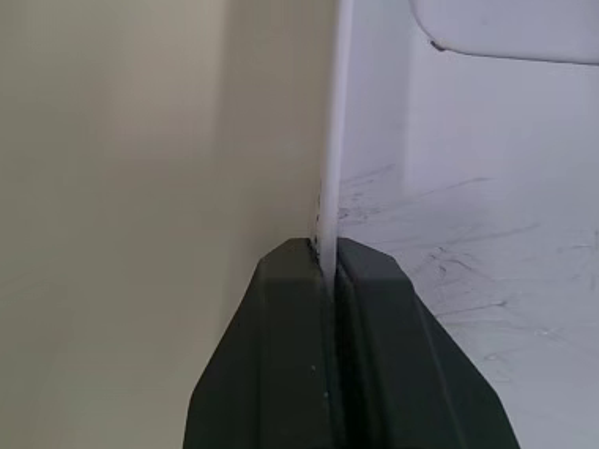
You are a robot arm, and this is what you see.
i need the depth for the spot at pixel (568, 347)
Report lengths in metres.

0.106 metres.

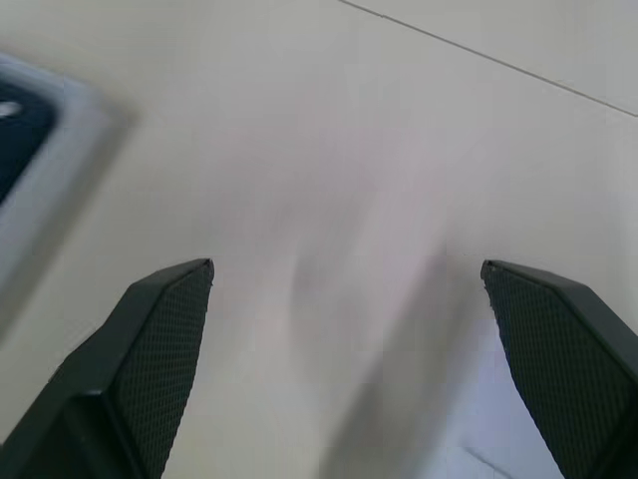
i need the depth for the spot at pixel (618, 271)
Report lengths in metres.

0.152 metres.

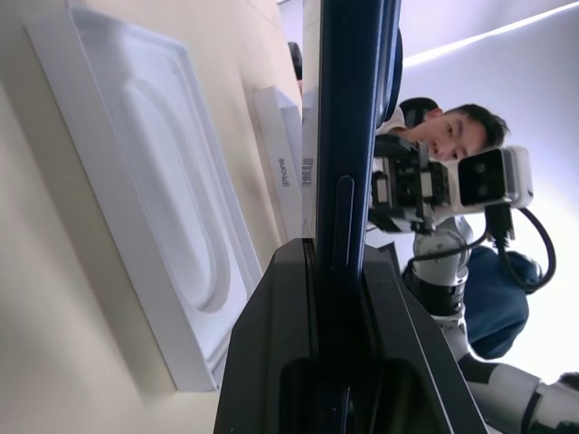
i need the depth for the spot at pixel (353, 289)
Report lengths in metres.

0.068 metres.

